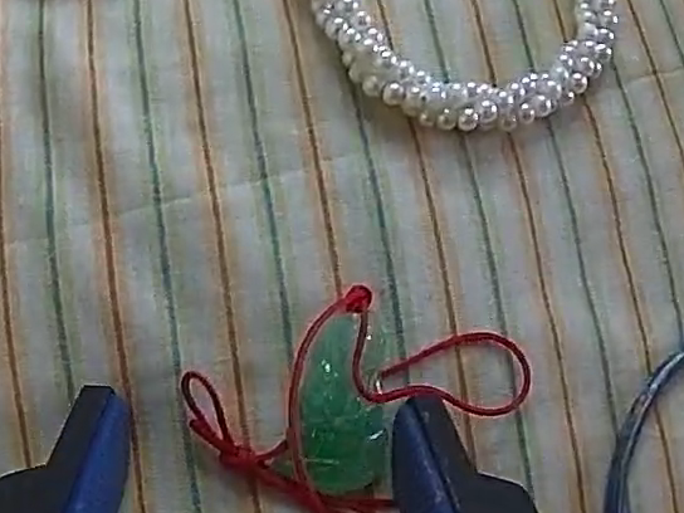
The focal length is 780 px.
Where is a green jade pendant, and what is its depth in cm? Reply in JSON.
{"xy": [346, 434], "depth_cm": 11.8}
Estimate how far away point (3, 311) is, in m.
0.120
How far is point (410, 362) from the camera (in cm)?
12.3
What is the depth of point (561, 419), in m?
0.122
